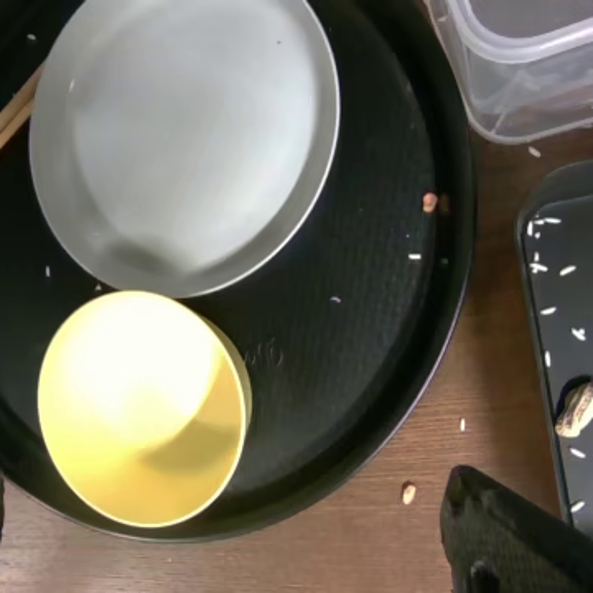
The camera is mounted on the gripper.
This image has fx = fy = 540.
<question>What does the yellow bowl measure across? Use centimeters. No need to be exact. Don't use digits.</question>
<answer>twelve centimetres</answer>
